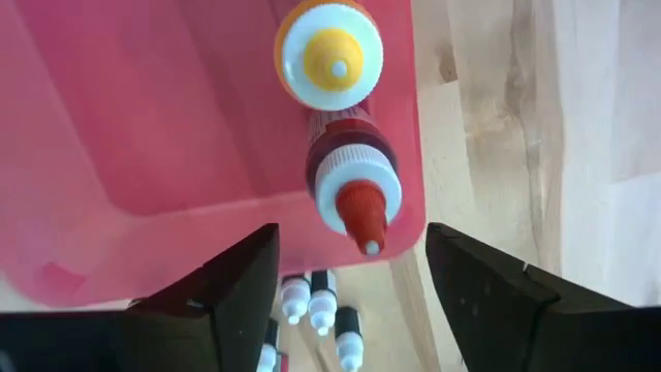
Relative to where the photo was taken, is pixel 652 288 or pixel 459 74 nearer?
pixel 459 74

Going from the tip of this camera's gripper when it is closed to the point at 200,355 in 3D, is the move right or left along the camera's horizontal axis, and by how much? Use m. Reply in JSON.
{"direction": "left", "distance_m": 0.031}

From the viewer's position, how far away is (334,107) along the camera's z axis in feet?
0.309

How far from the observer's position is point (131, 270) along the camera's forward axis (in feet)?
0.562

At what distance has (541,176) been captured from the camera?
0.694ft

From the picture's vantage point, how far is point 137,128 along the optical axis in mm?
189

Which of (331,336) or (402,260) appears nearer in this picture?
(402,260)

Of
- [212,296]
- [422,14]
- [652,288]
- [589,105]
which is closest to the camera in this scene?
[212,296]

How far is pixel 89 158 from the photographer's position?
19.5cm

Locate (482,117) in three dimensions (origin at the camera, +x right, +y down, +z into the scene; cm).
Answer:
(9.0, -3.9, 19.5)

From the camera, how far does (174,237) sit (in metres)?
0.201

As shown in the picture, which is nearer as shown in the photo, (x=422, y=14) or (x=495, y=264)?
(x=495, y=264)

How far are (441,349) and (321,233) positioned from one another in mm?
169

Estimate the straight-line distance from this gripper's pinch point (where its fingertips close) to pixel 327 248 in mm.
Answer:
58

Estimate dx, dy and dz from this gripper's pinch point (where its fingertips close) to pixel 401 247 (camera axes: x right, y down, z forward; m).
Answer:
(0.022, 0.010, 0.041)

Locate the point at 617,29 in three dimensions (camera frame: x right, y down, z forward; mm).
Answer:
(155, -83, 179)

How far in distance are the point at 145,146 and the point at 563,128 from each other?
0.247m

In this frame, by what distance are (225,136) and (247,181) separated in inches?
1.16

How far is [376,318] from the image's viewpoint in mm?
252

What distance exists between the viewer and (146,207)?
20.9 cm

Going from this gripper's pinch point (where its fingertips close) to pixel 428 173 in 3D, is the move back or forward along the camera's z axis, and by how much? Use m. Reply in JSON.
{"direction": "forward", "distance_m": 0.098}

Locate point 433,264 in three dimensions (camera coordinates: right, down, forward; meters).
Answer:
(0.033, 0.025, 0.105)

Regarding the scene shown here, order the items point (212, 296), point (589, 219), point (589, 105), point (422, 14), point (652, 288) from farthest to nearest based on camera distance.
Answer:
point (652, 288) → point (589, 219) → point (589, 105) → point (422, 14) → point (212, 296)

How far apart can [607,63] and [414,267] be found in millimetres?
165

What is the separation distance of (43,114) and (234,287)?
19.2 cm

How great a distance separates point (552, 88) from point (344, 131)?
14.8cm

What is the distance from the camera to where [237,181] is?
204 millimetres
